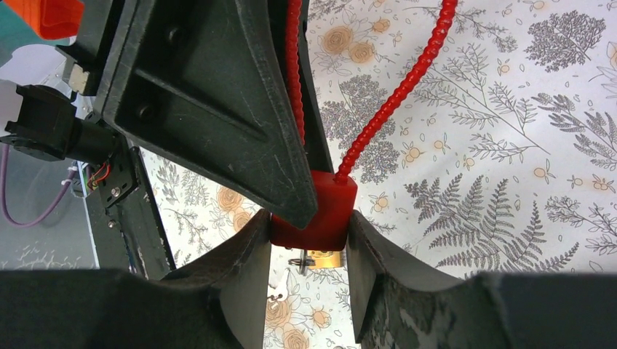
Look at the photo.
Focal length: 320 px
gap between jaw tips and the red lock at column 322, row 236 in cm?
It's 1.9 centimetres.

